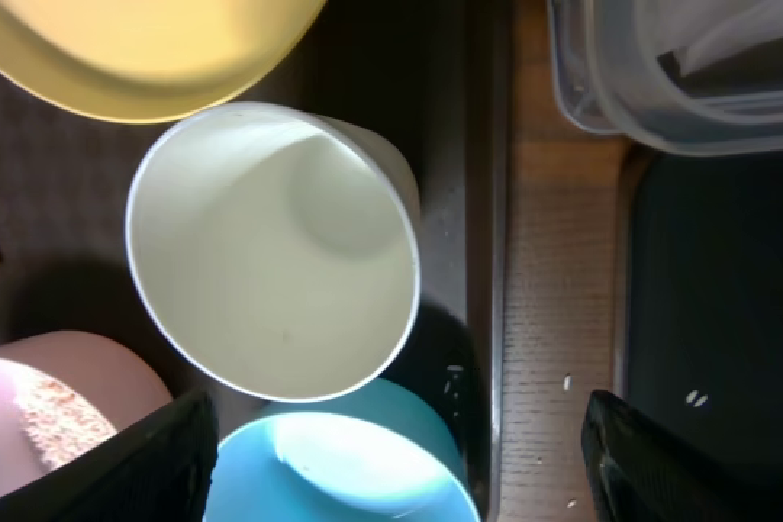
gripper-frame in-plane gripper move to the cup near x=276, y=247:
45 mm left and 1 mm up
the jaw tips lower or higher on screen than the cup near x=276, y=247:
lower
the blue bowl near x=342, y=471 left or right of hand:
left
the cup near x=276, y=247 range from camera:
178 mm
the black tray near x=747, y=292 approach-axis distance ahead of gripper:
87 mm
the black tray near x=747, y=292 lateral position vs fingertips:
135 mm right
